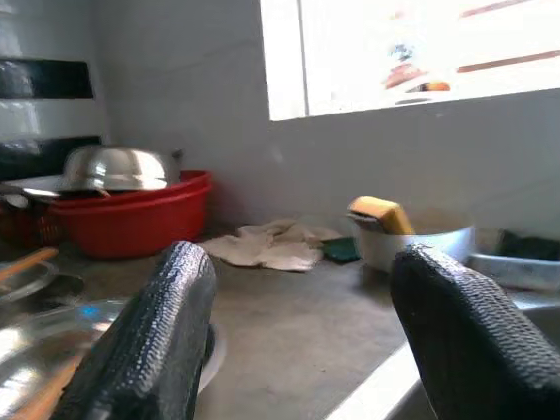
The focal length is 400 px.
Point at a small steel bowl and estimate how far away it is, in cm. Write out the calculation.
Position in the image: (110, 168)
Endpoints: (65, 168), (177, 168)
Apparent span = 177 - 65 = 112 px
True span ~ 19.4 cm
Distance = focal length * true span / apparent span = 400 * 19.4 / 112 = 69.3 cm
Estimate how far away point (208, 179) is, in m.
0.721
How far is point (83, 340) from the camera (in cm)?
33.3
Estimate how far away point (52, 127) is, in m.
1.012
